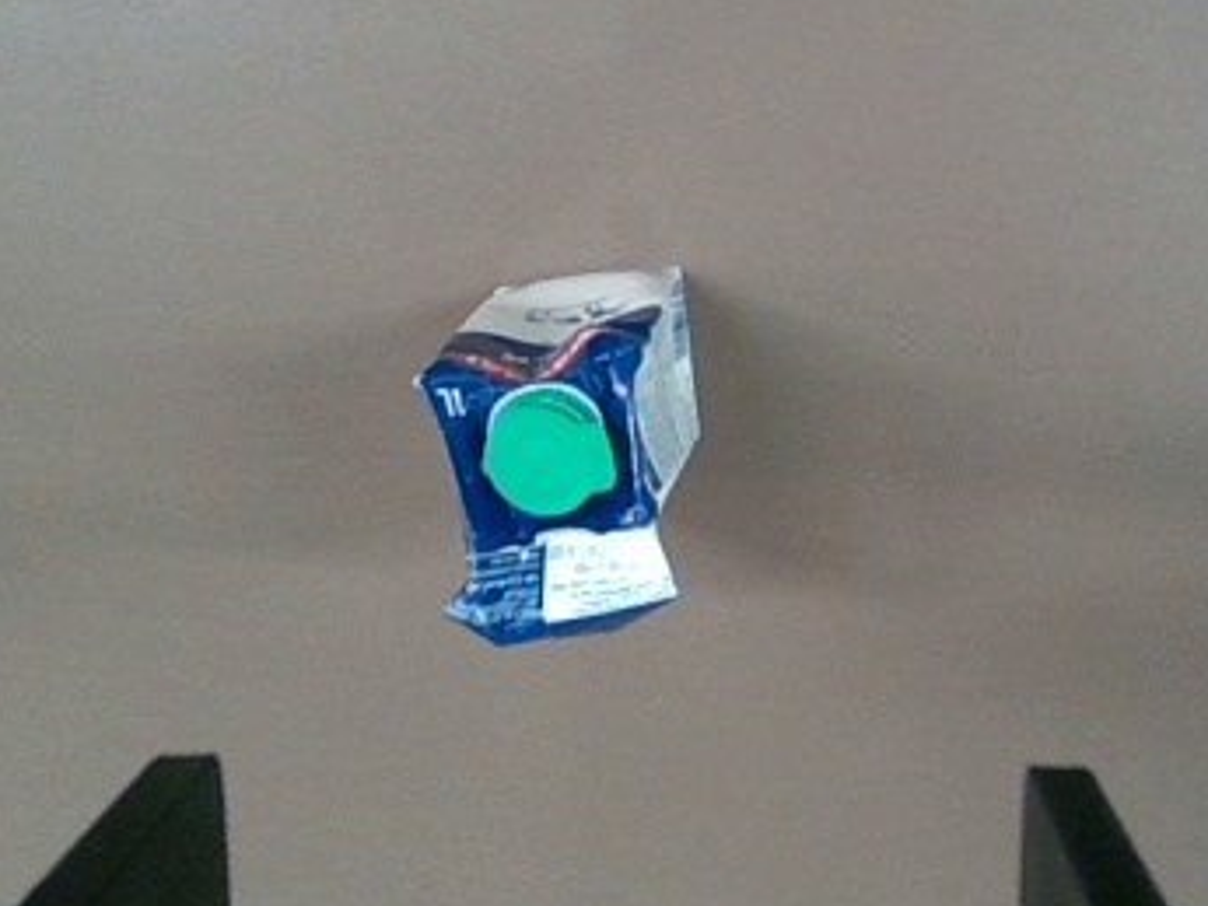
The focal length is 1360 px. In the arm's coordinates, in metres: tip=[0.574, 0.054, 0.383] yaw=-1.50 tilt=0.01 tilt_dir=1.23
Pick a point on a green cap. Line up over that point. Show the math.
Green cap: at (551, 456)
Where the gripper would land: (700, 347)
Offset right in the image ≈ -0.034 m
Offset up in the image ≈ 0.001 m
Image right, in the arm's axes = (cos(yaw), sin(yaw)) = (cos(-1.50), sin(-1.50)) = (0.071, -0.997)
Image up, in the arm's axes = (-sin(yaw), cos(yaw)) = (0.997, 0.071)
Move = offset right * image right + offset up * image up = -0.034 * (0.071, -0.997) + 0.001 * (0.997, 0.071) = (-0.001, 0.034) m
Goal = tip + move = (0.574, 0.054) + (-0.001, 0.034) = (0.573, 0.088) m
Distance to move = sqrt((-0.001)^2 + 0.034^2) = 0.034 m
Lined up to begin with (within 0.02 m)? 0.034 >= 0.02, so no
